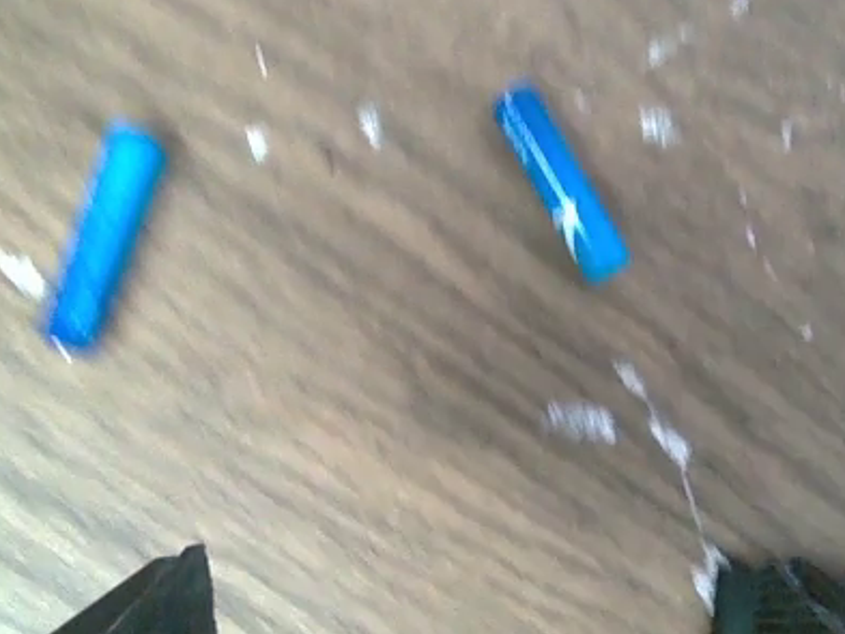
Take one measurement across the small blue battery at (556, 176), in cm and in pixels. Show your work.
Physical span ≈ 4.3 cm
Edge pixels: (508, 93), (612, 274)
Span in pixels = √((612 − 508)² + (274 − 93)²) = 209 px
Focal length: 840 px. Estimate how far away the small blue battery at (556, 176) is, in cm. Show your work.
Depth = focal length × physical span ÷ span in pixels = 840 × 4.3 ÷ 209 = 17.3 cm
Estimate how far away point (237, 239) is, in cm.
17.1
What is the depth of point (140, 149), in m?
0.16
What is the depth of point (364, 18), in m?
0.18
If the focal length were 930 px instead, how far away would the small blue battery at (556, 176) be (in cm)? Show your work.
Depth = focal length × physical span ÷ span in pixels = 930 × 4.3 ÷ 209 = 19.1 cm
